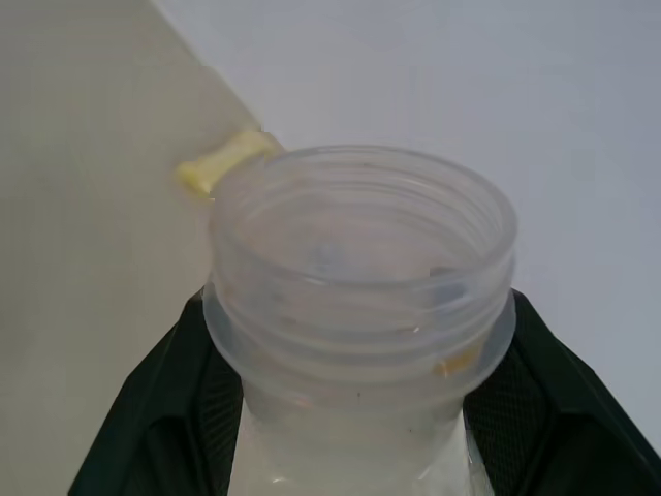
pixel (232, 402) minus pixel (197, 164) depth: -14.4 in.
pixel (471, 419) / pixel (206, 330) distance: 2.0 in.
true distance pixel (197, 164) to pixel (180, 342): 15.7 in.
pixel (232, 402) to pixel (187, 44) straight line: 26.8 in.
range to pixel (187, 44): 24.6 in.
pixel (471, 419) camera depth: 2.9 in.
